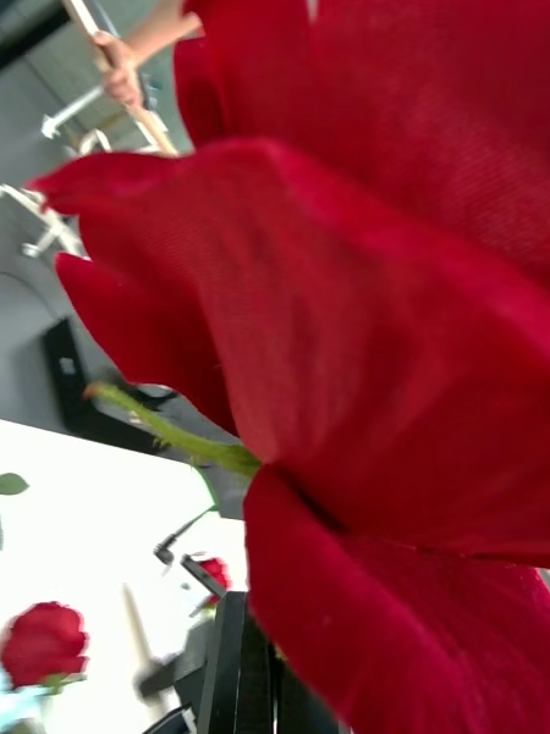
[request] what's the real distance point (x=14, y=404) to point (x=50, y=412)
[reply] 0.22 m
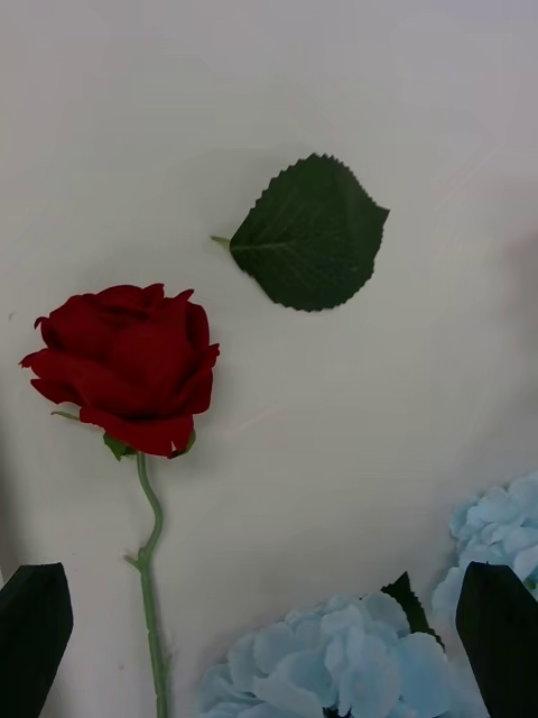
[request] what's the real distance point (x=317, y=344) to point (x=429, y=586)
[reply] 0.17 m
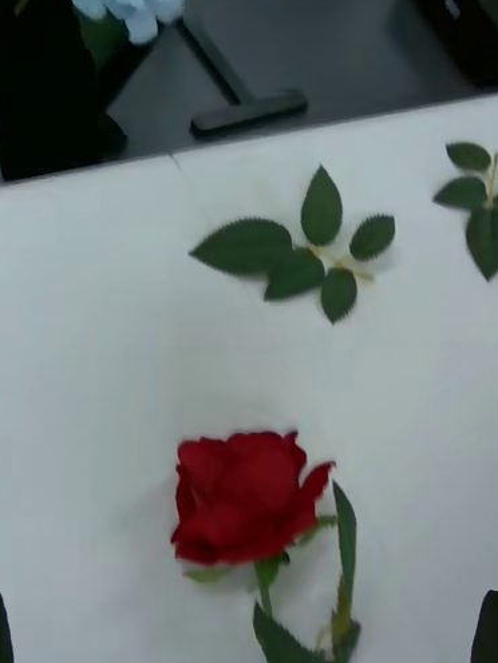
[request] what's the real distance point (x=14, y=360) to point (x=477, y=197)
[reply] 0.42 m
